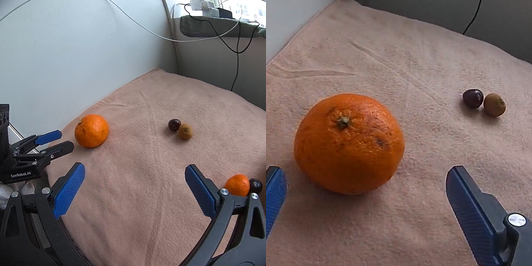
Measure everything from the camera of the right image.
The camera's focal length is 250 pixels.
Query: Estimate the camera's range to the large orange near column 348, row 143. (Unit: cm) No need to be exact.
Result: 14
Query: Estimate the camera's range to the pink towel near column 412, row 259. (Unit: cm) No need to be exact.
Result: 14
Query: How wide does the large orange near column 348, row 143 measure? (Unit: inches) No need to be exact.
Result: 3
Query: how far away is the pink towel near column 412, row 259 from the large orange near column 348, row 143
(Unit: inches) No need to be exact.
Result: 3
